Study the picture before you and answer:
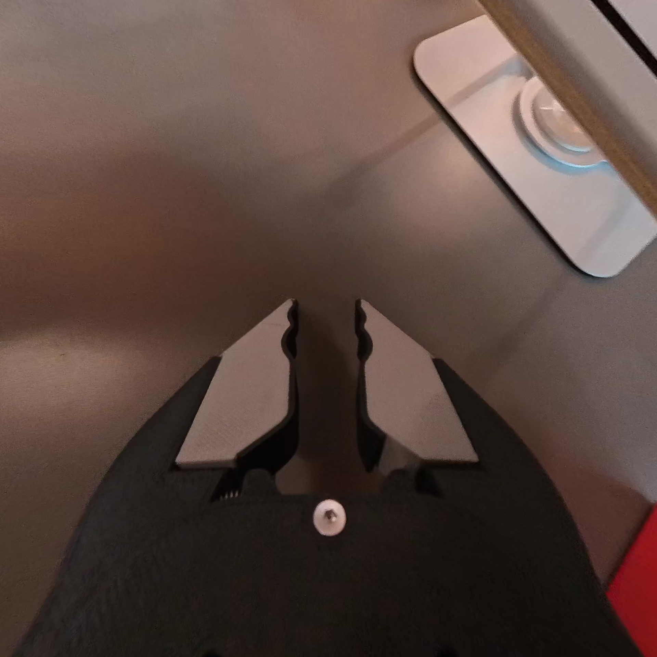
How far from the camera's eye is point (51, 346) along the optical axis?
0.130 metres

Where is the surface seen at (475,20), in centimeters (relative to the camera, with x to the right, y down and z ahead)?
(12.2, -25.4, 22.8)

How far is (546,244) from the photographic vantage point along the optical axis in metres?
0.198

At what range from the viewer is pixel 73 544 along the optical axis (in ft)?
0.162

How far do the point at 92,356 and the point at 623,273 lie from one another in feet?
1.130

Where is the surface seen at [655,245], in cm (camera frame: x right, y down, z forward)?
(25.7, -6.5, 21.7)

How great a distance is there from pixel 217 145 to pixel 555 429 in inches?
10.56

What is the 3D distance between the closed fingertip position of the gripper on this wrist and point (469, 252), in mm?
107

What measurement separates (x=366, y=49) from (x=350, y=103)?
2.15 inches

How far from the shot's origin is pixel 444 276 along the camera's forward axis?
17.7 centimetres

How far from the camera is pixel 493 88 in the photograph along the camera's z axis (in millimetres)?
216

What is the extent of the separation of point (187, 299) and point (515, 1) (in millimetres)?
191

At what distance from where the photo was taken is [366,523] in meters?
0.049

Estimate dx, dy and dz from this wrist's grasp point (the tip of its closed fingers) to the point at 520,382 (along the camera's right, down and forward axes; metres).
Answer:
(0.119, 0.047, 0.018)

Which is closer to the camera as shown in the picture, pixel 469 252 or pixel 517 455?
pixel 517 455

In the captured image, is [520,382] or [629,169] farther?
[520,382]

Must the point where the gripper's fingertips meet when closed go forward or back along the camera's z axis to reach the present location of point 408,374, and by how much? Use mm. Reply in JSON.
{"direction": "back", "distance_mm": 65}

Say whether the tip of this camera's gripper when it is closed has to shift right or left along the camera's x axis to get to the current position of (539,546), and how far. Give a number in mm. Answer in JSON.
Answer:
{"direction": "right", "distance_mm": 39}

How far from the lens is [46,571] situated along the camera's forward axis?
11.3 cm

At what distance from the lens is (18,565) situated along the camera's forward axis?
0.366 feet

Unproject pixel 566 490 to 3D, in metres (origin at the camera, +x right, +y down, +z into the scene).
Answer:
(0.139, 0.095, 0.161)

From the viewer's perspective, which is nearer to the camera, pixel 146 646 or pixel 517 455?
pixel 146 646

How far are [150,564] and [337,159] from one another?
0.204 m

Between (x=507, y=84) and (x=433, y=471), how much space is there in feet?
0.986

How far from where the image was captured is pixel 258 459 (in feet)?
0.217

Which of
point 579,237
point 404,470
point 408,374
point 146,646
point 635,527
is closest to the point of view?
point 146,646

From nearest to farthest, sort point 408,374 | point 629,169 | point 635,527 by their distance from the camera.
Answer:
point 408,374 → point 629,169 → point 635,527
